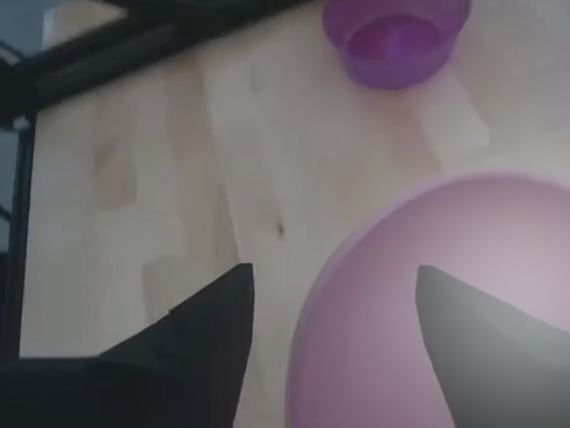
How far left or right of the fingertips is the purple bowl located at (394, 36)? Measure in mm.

84mm right.

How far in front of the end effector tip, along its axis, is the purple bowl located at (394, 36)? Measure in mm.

About 297mm.

